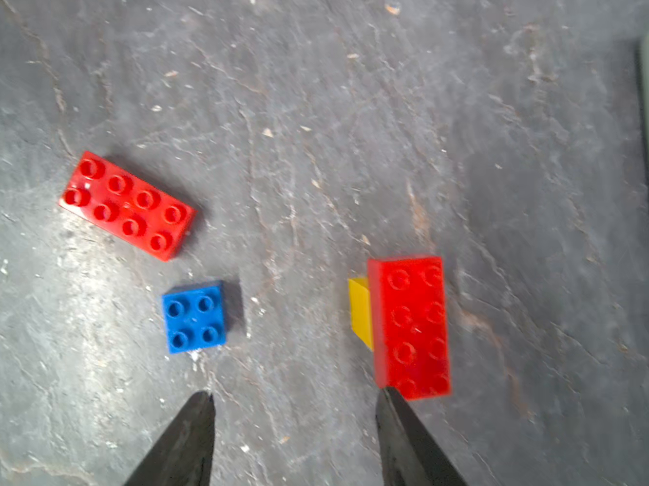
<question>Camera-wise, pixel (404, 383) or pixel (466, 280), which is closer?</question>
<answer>Pixel (404, 383)</answer>
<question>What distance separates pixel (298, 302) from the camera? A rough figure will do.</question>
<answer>Approximately 21 centimetres</answer>
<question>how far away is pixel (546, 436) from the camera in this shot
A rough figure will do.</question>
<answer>Approximately 25 centimetres</answer>
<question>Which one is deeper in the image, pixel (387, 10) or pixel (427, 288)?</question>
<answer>Pixel (387, 10)</answer>
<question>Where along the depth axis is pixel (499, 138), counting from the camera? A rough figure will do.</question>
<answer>Approximately 23 centimetres</answer>
